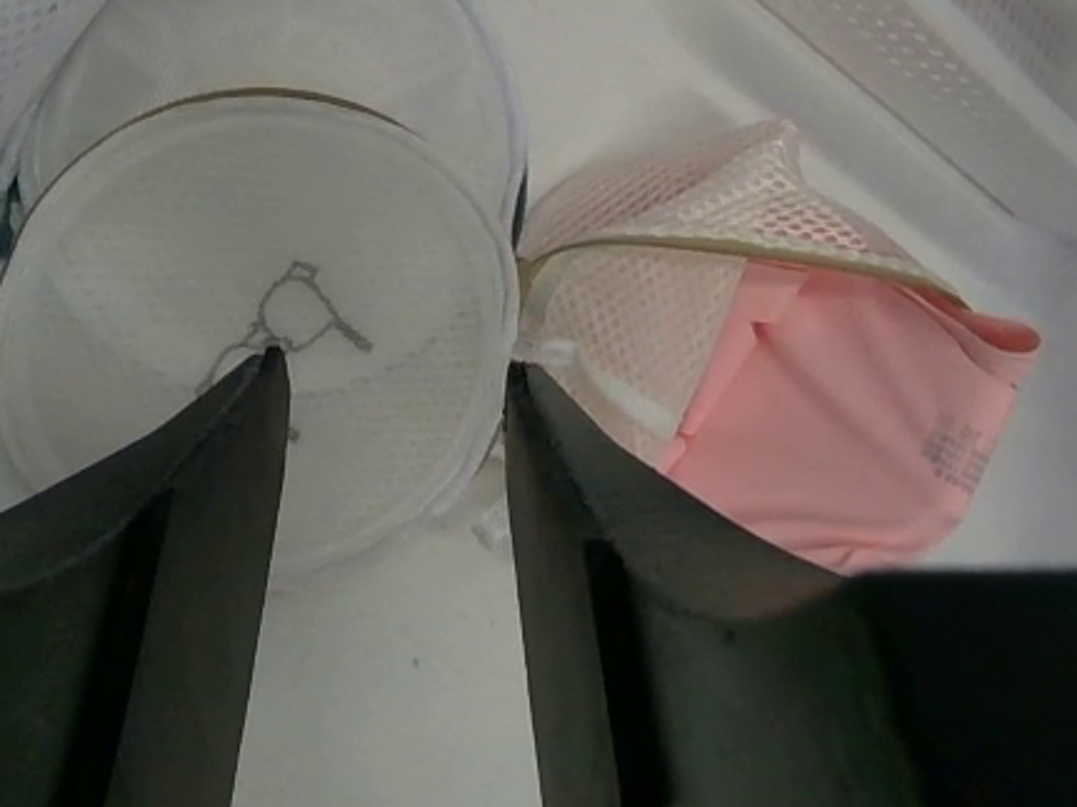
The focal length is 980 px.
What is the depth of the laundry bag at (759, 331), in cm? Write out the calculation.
Physical size: about 17.6 cm
Edge pixels: (577, 178), (967, 507)
Apparent size = sqrt((967 - 577)^2 + (507 - 178)^2) = 510 px
Distance = focal length * physical size / apparent size = 980 * 17.6 / 510 = 33.8 cm
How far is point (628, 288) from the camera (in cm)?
32.9
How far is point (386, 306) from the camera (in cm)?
32.6
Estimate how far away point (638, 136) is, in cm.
40.2
